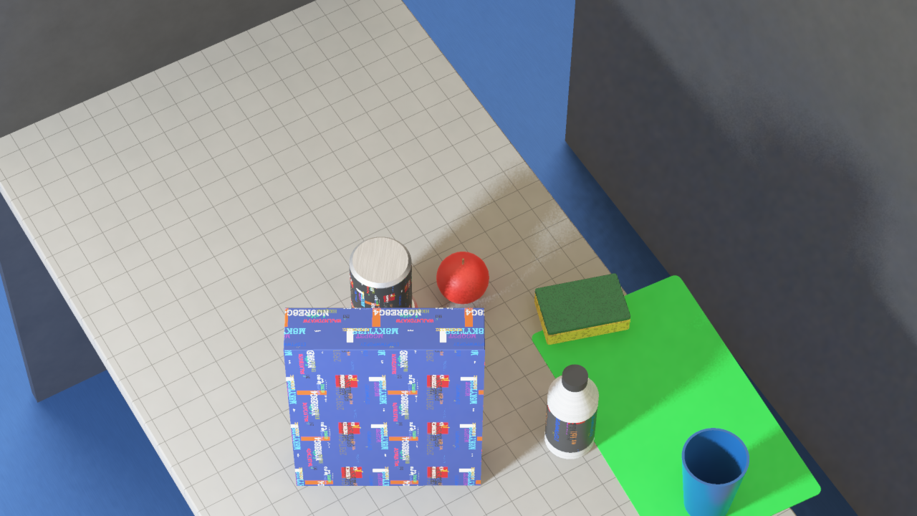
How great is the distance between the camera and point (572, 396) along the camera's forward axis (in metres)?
2.701

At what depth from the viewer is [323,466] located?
2.730m

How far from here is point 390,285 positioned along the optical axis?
2.762 m

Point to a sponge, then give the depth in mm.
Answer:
(582, 309), 2880 mm

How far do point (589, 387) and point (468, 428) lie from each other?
0.153 metres

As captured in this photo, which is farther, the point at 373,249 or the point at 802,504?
the point at 802,504

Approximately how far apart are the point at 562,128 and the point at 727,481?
1.230 metres

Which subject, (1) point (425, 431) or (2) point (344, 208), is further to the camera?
(2) point (344, 208)

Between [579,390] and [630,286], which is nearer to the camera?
[579,390]

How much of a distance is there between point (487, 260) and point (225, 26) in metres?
0.502

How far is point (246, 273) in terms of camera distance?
2942 millimetres

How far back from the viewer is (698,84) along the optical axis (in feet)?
10.875

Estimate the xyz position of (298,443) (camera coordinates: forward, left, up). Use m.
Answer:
(2.687, 0.183, -0.212)

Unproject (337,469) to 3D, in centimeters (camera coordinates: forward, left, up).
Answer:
(273.6, 14.1, -24.6)

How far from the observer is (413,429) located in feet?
8.740

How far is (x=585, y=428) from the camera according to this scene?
2.742m

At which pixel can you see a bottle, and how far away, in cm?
(571,413), 271.0 cm

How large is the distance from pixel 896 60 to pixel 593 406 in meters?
0.554

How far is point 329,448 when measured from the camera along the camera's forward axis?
269.7 cm
